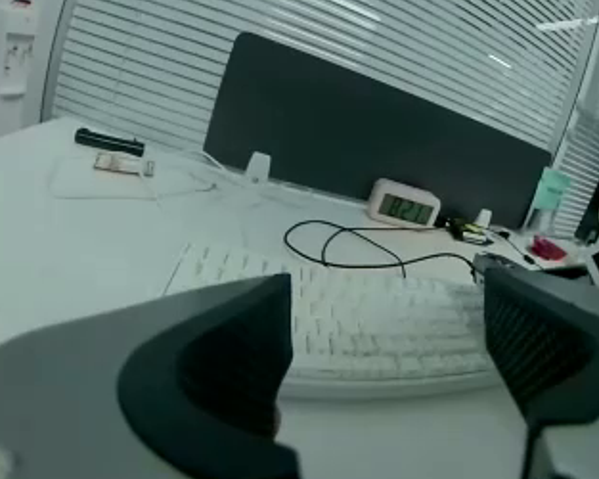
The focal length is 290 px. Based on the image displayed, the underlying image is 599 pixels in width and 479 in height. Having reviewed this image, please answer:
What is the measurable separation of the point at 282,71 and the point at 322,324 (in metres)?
0.392

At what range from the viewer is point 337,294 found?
0.315 metres

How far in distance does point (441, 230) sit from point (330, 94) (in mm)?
371

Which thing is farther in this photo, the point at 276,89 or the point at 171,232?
the point at 276,89

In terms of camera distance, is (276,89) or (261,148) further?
(261,148)

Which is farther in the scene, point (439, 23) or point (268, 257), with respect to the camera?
point (439, 23)

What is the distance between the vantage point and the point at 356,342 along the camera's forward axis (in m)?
0.265

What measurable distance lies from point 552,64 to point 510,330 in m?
0.846

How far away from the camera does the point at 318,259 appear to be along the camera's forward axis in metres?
0.404

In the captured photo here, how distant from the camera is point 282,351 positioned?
0.331 ft

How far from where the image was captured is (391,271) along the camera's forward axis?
41.8 centimetres

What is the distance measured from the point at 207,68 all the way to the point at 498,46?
2.128 ft

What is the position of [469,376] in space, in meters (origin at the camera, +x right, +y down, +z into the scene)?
(0.144, 0.138, 0.244)

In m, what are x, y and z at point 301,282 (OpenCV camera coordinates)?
(0.001, 0.044, 0.317)

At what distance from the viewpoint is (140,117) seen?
20.75 inches

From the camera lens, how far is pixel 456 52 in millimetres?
467

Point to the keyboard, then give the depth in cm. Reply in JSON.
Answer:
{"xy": [362, 320], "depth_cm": 29.0}

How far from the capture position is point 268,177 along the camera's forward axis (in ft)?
1.794
